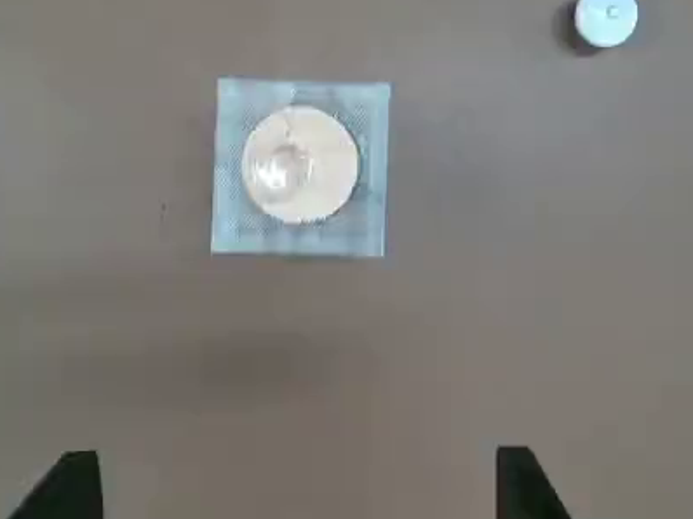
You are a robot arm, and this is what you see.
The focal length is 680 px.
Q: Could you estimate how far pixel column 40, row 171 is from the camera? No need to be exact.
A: 0.62 metres
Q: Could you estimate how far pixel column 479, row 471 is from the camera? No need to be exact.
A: 0.64 metres
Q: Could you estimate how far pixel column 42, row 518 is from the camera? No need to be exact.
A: 0.12 metres
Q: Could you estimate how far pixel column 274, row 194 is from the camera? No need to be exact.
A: 0.48 metres
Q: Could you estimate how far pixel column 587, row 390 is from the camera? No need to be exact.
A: 0.62 metres
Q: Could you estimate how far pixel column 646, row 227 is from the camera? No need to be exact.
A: 0.60 metres
